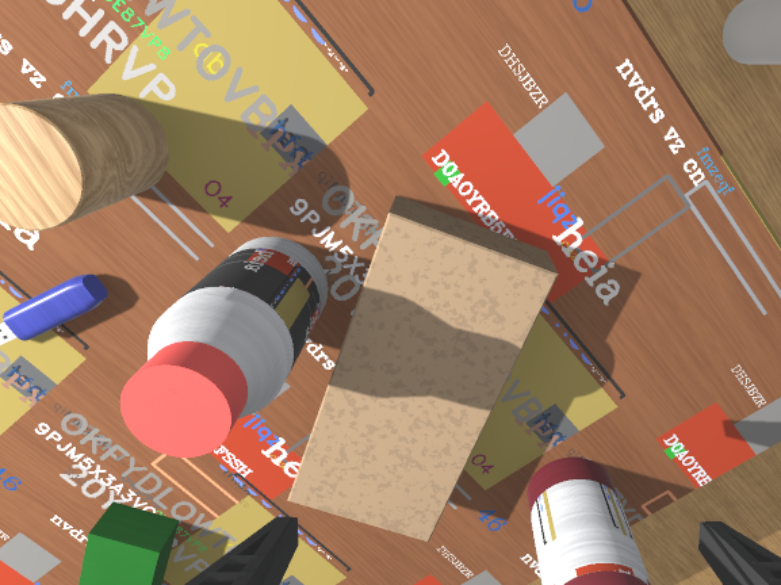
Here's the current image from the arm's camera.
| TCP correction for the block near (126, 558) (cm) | 17 to the left and 9 down |
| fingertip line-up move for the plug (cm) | 18 to the left and 4 up |
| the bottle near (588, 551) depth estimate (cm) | 21 |
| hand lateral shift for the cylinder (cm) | 13 to the left |
